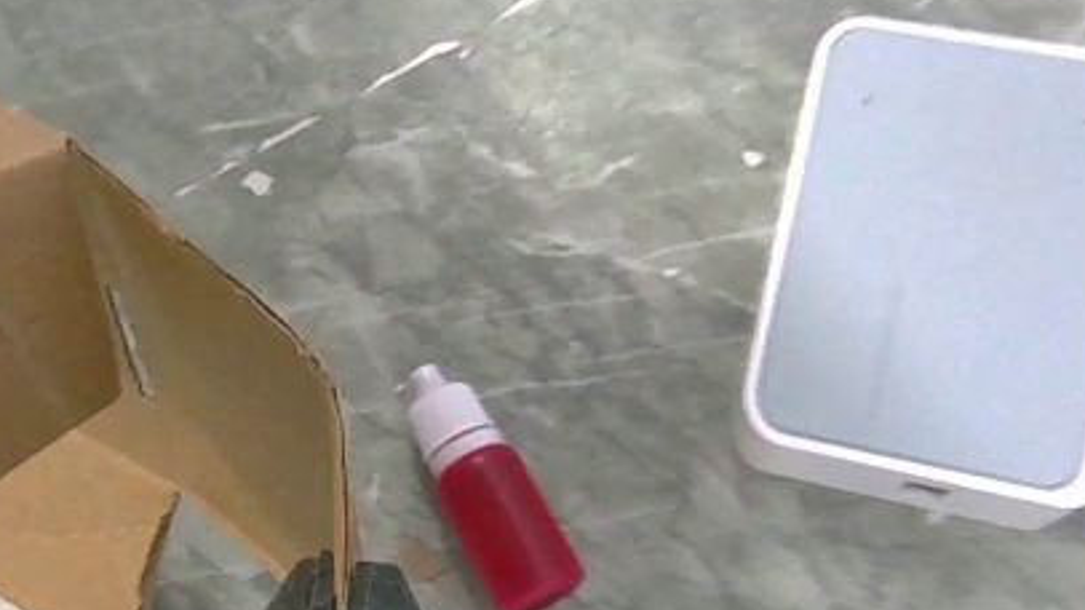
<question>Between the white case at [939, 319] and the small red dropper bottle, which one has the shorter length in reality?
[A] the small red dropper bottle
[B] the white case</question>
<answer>A</answer>
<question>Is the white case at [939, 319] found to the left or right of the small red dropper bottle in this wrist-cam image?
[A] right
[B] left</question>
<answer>A</answer>
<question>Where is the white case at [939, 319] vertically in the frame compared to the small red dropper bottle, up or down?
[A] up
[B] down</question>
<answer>A</answer>
